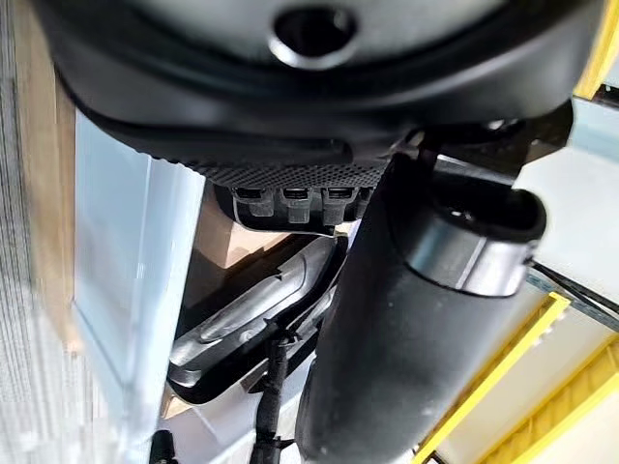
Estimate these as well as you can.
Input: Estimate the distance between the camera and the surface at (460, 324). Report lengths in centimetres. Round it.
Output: 7 cm
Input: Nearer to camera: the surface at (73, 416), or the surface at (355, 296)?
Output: the surface at (355, 296)
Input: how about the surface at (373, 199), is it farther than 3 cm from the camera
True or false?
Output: true
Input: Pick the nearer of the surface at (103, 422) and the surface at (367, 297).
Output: the surface at (367, 297)
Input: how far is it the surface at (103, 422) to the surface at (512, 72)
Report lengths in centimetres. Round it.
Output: 123 cm
